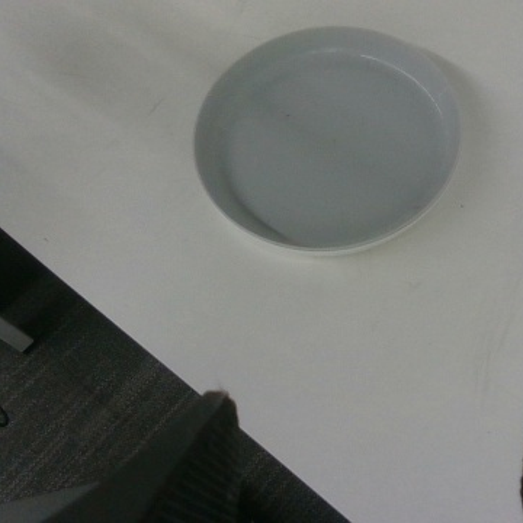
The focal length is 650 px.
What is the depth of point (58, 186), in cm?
47.9
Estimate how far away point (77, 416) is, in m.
1.20
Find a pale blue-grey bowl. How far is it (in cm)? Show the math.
Position in the image: (324, 138)
Edges: (193, 139), (459, 139)
Span in pixels = 459 - 193 = 266 px
Real span: about 18.3 cm
Distance from the camera = focal length * real span / span in pixels = 650 * 18.3 / 266 = 44.7 cm
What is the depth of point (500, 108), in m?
0.47
